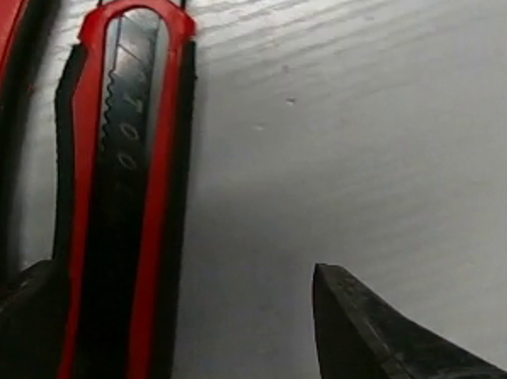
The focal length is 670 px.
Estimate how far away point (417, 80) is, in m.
0.170
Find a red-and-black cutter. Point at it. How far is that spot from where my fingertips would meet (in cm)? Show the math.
Where the fingertips would meet: pixel (188, 280), depth ≈ 14.9 cm
Red-and-black cutter: pixel (125, 101), depth ≈ 15.4 cm
Forward = object depth − fingertip depth = 15.4 − 14.9 = 0.5 cm
Right of the fingertips ≈ -1.5 cm
Down from the fingertips ≈ -4.1 cm
Total distance = √(forward² + right² + down²) = √(0.5² + (-1.5)² + (-4.1)²) = 4.4 cm
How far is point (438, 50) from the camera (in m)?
0.168
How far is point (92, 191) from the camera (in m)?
0.158
